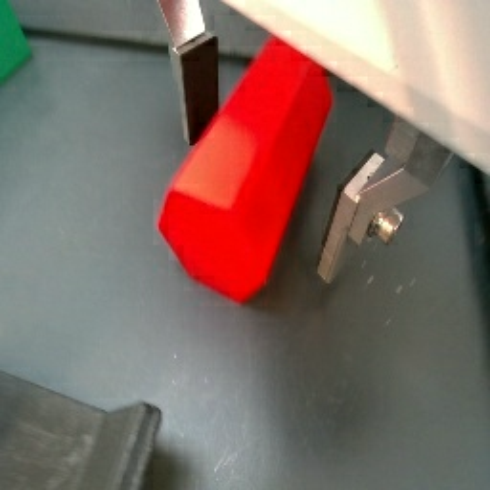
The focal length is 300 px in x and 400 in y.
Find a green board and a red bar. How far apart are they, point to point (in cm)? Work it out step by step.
Green board: at (14, 48), depth ~ 25.0 cm
Red bar: at (226, 209), depth ~ 10.3 cm
Offset in the image plane ~ 21.7 cm
Depth offset = 25.0 - 10.3 = 14.7 cm
Total distance = sqrt(offset in the image plane**2 + depth offset**2) = sqrt(21.7**2 + 14.7**2) = 26.2 cm
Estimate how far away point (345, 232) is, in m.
0.112
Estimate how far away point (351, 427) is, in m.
0.110
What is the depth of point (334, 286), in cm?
13.9
